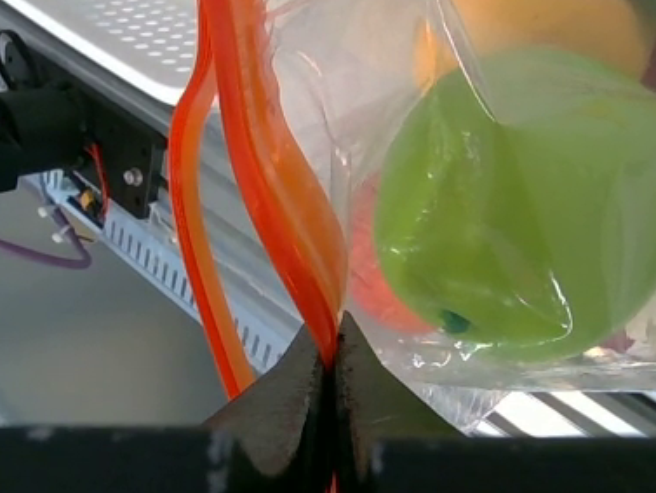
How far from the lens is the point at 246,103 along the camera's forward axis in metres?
0.14

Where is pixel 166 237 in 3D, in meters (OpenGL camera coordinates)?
(-0.121, 0.007, -0.479)

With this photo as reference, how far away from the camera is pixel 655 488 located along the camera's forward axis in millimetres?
38

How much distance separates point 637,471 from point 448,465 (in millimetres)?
11

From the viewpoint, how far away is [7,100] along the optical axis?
458mm

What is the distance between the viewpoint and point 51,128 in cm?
47.1

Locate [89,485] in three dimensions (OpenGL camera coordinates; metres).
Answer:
(-0.014, -0.014, -0.038)

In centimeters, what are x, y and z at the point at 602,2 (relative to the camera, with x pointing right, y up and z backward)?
(11.8, 10.6, -28.6)

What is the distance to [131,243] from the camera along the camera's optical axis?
1.681 ft

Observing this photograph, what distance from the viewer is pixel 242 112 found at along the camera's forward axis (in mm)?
143

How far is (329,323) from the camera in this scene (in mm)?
136

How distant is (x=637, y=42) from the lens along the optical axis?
28.2cm

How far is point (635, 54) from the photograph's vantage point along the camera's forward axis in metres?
0.28
